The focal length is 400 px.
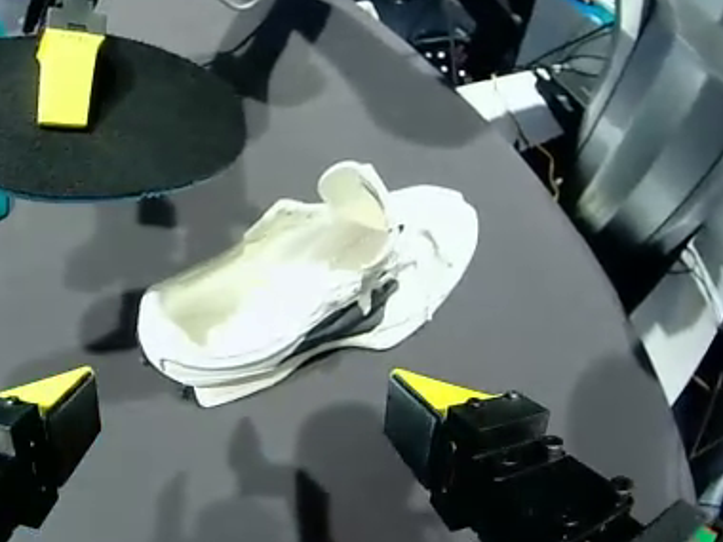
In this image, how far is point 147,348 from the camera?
0.22m

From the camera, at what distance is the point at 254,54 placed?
50.7 centimetres

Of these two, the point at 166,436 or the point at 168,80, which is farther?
the point at 166,436

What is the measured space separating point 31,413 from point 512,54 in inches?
63.04

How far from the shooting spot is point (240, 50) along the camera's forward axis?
0.51 metres

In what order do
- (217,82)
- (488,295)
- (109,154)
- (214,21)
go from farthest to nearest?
1. (214,21)
2. (488,295)
3. (217,82)
4. (109,154)

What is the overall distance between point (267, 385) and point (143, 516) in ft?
0.51

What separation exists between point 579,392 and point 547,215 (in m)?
0.20

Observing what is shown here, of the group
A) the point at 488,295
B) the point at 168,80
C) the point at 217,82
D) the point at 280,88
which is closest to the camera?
the point at 168,80

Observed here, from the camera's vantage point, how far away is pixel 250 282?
28.0 cm

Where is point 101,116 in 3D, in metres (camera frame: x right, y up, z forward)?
(-0.105, 0.064, 0.132)

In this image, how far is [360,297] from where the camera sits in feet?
0.91

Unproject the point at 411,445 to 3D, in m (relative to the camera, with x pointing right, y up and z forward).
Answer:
(0.015, -0.045, 0.098)

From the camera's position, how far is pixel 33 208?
34.9 cm

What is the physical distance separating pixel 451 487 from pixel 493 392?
0.28 metres

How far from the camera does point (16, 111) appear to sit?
102 mm

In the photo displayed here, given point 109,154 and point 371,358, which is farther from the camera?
point 371,358

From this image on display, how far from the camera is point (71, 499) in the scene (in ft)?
0.77

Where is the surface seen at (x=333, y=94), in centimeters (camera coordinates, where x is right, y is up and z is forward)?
(-2.8, 22.4, 47.8)

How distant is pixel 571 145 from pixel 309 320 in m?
0.80

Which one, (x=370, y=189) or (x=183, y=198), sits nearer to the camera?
(x=370, y=189)

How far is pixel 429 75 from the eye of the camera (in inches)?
20.48
